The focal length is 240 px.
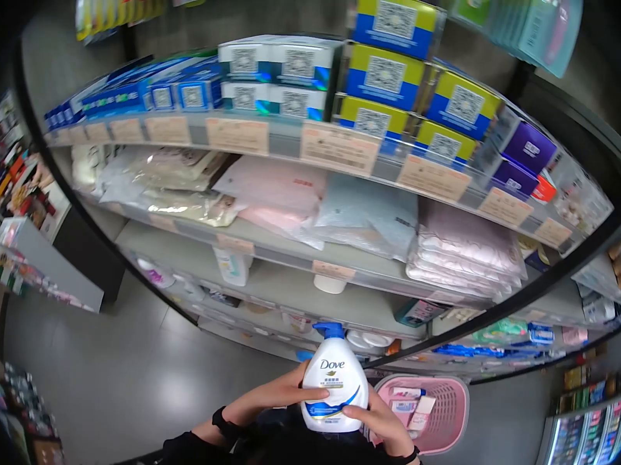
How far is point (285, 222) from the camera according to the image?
0.317 meters

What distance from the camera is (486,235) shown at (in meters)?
0.254

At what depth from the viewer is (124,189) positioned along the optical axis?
316 millimetres

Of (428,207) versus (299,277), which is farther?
(299,277)

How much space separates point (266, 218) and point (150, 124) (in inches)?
7.65

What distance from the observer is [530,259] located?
326 millimetres

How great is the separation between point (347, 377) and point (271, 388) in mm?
124

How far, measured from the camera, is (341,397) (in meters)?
0.302

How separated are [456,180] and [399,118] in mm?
64

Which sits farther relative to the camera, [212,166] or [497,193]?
[212,166]

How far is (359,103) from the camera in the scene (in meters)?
0.144

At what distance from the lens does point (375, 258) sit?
1.043 feet

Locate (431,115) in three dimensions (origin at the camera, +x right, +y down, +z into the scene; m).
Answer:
(0.081, -0.080, 0.132)

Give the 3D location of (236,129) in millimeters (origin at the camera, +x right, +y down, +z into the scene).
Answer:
(-59, -82, 170)

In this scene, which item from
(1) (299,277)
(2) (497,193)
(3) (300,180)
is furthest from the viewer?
(1) (299,277)

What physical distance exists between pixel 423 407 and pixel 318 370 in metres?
0.770

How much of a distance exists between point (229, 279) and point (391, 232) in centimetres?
36.4

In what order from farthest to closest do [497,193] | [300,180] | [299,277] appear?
[299,277], [300,180], [497,193]

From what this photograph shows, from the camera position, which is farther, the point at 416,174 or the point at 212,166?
the point at 212,166

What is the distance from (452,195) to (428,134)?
5.5cm

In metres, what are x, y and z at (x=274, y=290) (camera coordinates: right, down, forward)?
(-0.080, 0.125, 0.504)

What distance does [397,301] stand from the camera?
0.515m

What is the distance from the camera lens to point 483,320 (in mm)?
307
